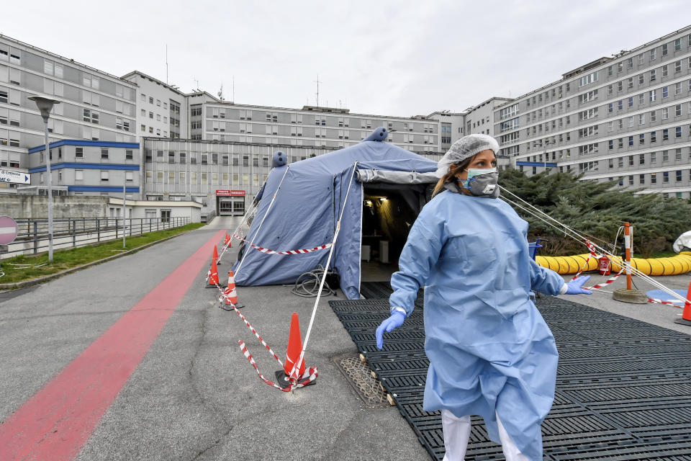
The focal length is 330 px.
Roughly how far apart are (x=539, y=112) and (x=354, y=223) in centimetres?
6768

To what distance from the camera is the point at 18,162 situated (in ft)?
151

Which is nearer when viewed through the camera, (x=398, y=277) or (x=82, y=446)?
(x=398, y=277)

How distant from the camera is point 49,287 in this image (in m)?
7.34

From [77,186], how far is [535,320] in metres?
56.8

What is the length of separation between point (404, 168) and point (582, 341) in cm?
430

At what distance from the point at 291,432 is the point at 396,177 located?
519cm

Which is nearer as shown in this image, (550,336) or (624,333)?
(550,336)

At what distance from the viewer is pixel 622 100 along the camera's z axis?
155ft

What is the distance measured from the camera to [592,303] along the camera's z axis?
263 inches

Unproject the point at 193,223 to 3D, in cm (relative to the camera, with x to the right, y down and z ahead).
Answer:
(-1798, -81, 3969)

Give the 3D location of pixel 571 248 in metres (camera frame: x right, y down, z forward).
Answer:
(7.36, 0.57, 10.88)

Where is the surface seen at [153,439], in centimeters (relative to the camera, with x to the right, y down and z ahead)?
(-147, 160, 256)

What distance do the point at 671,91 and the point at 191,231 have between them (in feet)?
189

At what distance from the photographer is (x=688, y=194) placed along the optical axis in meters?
39.9

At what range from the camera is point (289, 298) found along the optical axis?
6.73 m

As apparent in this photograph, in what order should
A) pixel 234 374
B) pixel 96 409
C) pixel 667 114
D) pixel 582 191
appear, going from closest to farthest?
1. pixel 96 409
2. pixel 234 374
3. pixel 582 191
4. pixel 667 114

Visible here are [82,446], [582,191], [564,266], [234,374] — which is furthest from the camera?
[582,191]

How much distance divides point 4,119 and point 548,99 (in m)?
82.3

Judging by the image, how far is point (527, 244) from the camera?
78.7 inches

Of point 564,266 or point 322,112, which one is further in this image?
point 322,112

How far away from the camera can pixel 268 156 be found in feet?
180

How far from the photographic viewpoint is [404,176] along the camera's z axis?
6.91 metres
